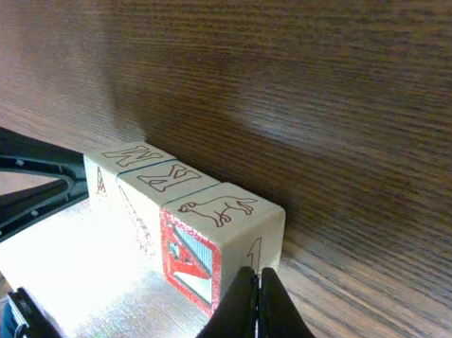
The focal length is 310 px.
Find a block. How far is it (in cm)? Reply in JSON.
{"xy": [223, 223], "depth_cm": 9.4}
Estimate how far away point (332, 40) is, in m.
0.085
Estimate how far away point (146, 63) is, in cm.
14.0
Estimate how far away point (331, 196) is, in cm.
9.7
